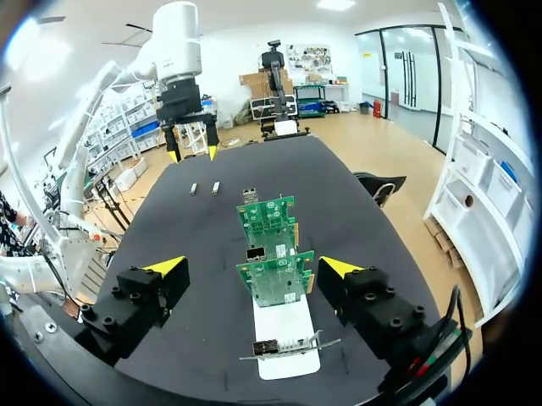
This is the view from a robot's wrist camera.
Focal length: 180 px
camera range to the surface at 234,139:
2787 mm
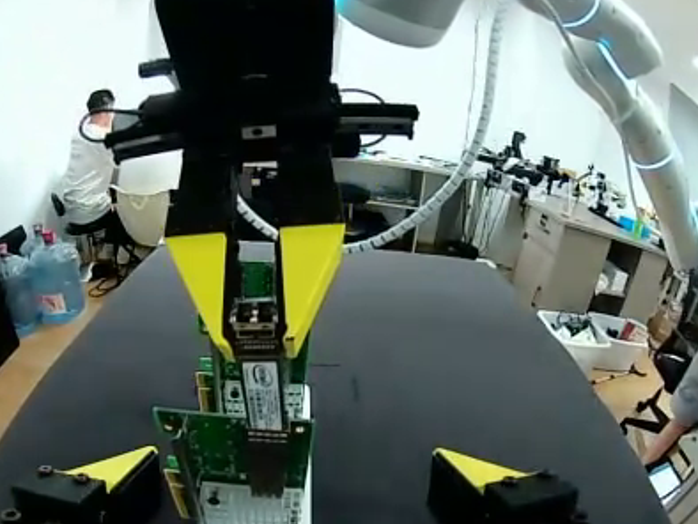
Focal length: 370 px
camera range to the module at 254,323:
102 mm
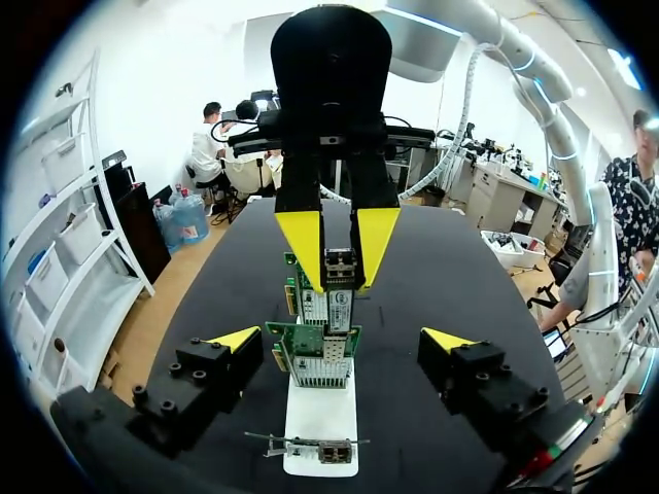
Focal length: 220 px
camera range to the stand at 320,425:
185 mm
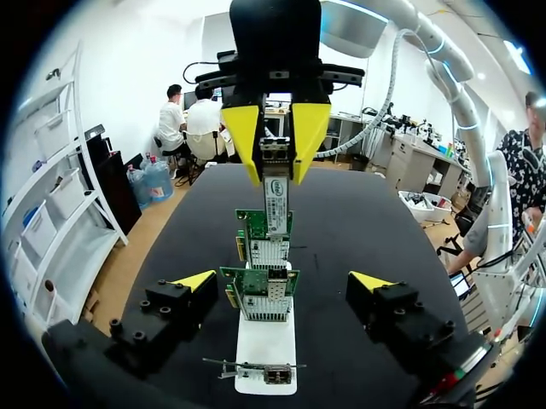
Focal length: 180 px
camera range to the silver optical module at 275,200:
132 mm
